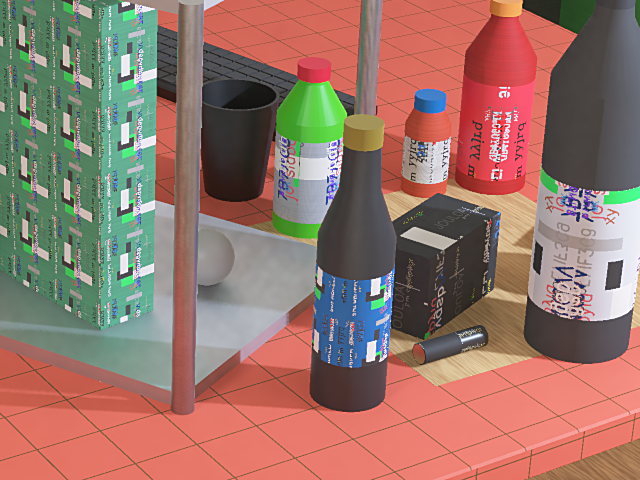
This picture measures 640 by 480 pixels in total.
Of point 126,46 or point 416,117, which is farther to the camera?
point 416,117

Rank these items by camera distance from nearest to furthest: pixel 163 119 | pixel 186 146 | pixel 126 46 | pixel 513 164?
pixel 186 146, pixel 126 46, pixel 513 164, pixel 163 119

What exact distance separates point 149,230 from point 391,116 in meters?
0.53

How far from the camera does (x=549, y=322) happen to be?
1.66 m

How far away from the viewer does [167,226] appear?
1.83 m

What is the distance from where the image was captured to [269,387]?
5.259 feet

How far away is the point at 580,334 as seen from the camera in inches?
64.94

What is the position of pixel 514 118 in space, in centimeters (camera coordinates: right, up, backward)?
(18.4, 11.5, -192.0)

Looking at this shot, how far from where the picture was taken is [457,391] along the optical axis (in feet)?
5.29

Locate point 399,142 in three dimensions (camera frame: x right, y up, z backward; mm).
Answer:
(80, 99, -2056)

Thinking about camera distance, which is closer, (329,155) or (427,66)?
(329,155)

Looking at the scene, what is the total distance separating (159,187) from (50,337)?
331 millimetres

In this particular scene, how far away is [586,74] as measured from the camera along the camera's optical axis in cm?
156.5

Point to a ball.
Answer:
[214, 257]

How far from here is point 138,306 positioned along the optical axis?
166.7cm

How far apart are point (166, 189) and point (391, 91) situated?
354mm

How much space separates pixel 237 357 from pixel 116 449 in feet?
0.52

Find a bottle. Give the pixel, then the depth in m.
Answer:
(354,279), 1.524 m

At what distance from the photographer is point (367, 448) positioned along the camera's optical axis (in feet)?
5.01
